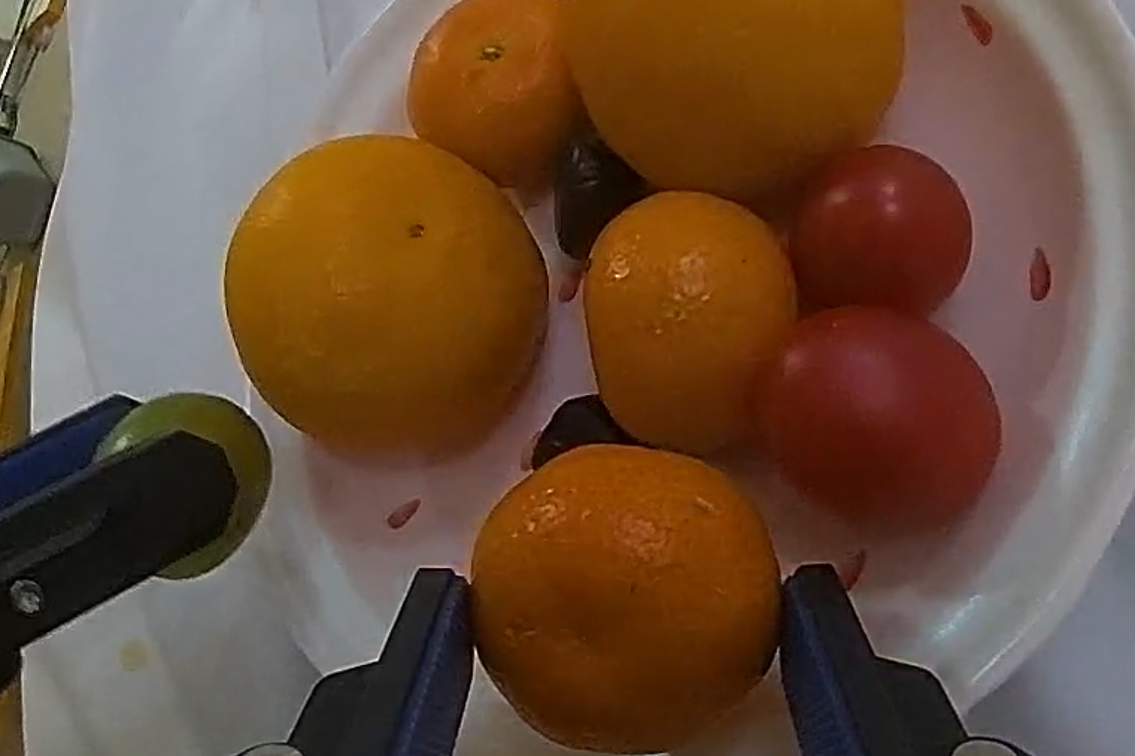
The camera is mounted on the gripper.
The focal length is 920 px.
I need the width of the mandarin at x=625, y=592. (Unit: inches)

I'd put it at 1.5 in.

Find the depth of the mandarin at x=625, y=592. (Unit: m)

0.107 m, roughly.

